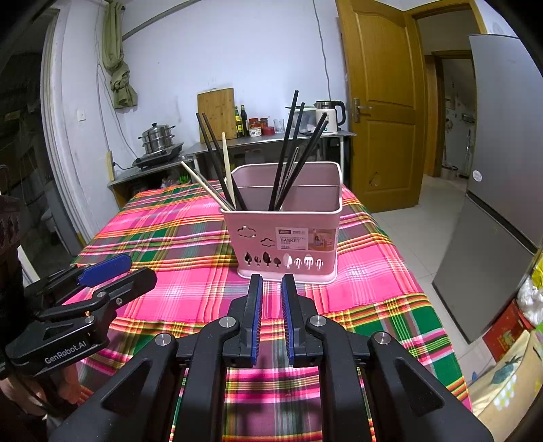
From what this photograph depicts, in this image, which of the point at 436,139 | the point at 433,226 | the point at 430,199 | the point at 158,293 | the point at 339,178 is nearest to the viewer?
the point at 339,178

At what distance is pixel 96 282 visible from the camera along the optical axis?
139mm

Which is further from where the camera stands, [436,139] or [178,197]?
[436,139]

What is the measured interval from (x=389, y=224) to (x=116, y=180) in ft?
7.22

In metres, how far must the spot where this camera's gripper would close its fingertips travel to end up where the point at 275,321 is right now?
0.12

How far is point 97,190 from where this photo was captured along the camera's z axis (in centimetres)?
109.5

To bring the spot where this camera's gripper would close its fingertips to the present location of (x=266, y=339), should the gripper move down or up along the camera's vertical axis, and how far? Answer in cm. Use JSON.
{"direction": "down", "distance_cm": 8.7}

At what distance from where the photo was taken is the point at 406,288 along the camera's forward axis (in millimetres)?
227

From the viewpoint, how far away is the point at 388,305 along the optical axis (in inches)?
8.55

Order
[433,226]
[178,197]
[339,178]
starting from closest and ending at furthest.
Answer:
[339,178] < [178,197] < [433,226]

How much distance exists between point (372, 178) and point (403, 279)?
1519mm

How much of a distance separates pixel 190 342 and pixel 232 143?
1.40m

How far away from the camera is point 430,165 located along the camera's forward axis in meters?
2.28

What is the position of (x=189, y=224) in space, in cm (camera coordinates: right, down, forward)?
(-17.9, -0.9, 44.7)

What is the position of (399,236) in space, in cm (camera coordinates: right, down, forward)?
(101.6, 6.0, 141.3)

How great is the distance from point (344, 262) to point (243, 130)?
5.061 feet

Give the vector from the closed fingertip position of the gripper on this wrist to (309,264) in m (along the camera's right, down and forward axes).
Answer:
(0.051, 0.010, 0.137)

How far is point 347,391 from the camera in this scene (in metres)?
0.04

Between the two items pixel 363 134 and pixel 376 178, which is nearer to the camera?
pixel 363 134

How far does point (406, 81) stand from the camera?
1095 millimetres

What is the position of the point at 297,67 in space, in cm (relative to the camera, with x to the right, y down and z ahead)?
(23.4, -132.2, 133.9)

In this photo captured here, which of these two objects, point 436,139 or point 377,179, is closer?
point 377,179

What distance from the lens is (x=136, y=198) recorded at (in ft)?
2.30

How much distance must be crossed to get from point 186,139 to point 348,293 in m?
1.78

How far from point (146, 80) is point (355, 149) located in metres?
1.84

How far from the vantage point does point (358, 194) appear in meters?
1.59

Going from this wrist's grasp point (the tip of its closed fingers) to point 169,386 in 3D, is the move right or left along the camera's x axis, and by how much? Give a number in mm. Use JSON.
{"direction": "left", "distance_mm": 35}
